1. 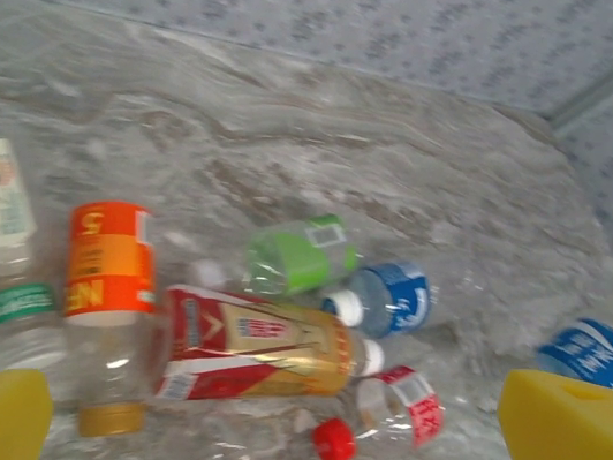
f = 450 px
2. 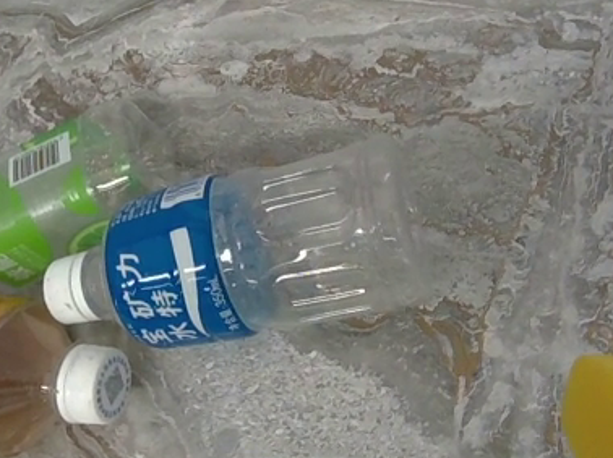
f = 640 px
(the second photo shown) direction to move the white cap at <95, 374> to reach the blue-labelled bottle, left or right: right
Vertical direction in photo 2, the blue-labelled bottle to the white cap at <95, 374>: down.
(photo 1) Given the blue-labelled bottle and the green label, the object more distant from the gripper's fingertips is the blue-labelled bottle.
